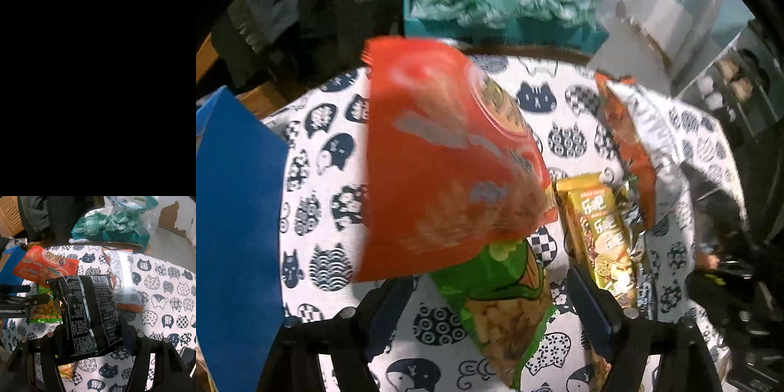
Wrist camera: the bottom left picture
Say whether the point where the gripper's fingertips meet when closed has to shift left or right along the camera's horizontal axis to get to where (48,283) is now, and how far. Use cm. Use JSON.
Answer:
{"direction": "left", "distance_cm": 5.4}

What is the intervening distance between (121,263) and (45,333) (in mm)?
241

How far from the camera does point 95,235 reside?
1.108 ft

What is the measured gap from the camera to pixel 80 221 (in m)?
0.386

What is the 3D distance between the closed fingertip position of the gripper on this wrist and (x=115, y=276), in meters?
0.092

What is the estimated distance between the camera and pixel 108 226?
0.285m

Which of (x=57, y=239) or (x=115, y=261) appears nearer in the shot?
(x=115, y=261)

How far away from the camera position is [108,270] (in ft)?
0.776

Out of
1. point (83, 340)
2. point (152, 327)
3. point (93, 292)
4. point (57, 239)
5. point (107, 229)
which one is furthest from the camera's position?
point (57, 239)

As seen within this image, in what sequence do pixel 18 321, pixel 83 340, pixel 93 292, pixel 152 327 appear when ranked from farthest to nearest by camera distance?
pixel 18 321, pixel 152 327, pixel 93 292, pixel 83 340

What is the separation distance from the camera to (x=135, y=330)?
0.272 feet

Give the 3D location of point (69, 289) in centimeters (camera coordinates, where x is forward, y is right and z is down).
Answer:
(9.0, -2.9, -0.4)

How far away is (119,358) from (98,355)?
4.36 inches

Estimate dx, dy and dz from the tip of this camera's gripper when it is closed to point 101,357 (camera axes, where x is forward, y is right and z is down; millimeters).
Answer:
(34, 10, 97)

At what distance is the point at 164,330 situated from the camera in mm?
161

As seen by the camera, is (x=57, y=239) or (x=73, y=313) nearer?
(x=73, y=313)

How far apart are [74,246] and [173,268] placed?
12.15 inches

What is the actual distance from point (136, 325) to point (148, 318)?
3.2 centimetres

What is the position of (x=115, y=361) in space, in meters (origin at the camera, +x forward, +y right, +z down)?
(0.155, 0.037, 0.140)

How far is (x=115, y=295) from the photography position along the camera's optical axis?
0.165 m

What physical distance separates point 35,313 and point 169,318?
0.304 m

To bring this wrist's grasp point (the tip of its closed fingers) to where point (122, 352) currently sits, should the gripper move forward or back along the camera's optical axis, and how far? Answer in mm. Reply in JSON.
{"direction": "forward", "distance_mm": 34}

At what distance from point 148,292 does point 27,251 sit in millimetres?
1182

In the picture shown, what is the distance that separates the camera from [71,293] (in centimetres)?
9.0

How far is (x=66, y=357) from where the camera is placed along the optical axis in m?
0.073

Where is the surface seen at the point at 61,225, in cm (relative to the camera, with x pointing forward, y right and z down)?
(31.1, -16.1, -31.0)

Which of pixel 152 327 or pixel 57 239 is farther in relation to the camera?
pixel 57 239
